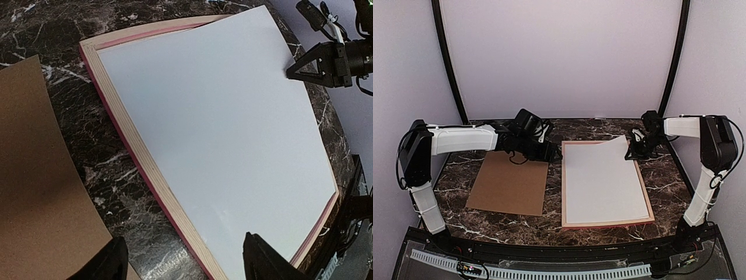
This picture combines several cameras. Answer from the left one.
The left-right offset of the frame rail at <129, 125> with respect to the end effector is 0.054 metres left.
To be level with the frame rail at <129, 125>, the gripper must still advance 0.119 metres.
